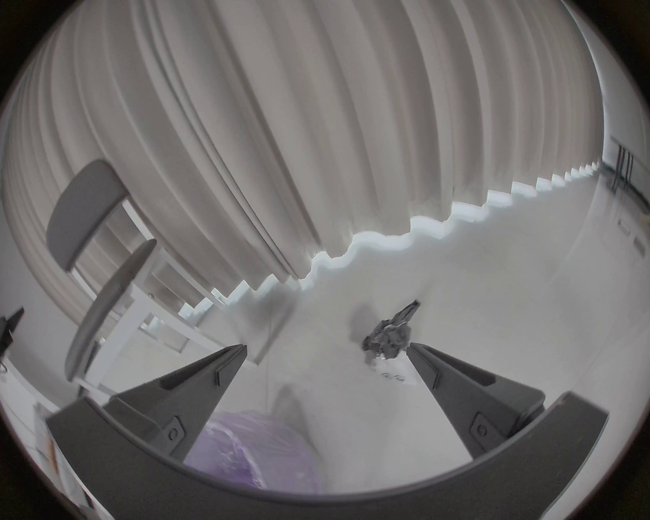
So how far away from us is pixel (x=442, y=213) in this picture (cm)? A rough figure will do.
That's 52 cm.
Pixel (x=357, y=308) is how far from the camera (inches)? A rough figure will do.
The depth is 20 in.
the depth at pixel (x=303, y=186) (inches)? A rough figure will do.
I'd say 18 in.
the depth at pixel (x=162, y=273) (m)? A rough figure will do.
Looks like 0.64 m.
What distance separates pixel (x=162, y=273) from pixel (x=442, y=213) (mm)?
I get 1202 mm.
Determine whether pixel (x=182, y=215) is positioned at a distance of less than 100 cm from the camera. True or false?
True.
